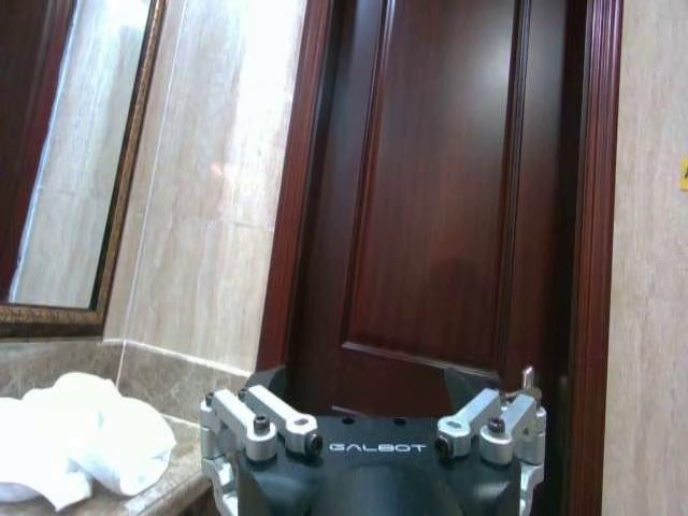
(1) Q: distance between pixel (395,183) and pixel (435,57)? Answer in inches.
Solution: 12.6 in
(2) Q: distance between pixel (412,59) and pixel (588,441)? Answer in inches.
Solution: 34.8 in
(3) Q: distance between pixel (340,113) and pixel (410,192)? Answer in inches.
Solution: 11.2 in
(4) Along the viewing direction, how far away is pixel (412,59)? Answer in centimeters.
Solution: 106.0 cm
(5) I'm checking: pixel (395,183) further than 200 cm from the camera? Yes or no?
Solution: no
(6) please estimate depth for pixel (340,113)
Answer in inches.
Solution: 41.9 in
